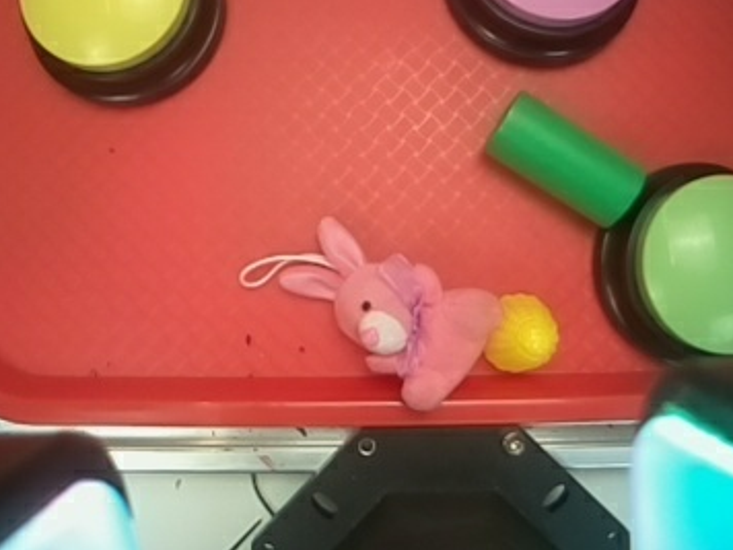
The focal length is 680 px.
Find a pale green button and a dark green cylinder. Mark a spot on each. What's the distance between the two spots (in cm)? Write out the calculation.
Pale green button: pixel (723, 260), depth ≈ 25.6 cm
Dark green cylinder: pixel (565, 159), depth ≈ 26.6 cm
Offset in the image plane ≈ 7.1 cm
Depth offset = 26.6 − 25.6 = 1.0 cm
Distance = √(offset in the image plane² + depth offset²) = √(7.1² + 1.0²) = 7.2 cm
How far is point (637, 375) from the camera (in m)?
0.289
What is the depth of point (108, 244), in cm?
30.0
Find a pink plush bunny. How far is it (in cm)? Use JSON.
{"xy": [396, 312], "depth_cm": 26.8}
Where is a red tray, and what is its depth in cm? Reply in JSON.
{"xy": [258, 60], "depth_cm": 30.4}
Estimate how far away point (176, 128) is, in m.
0.302
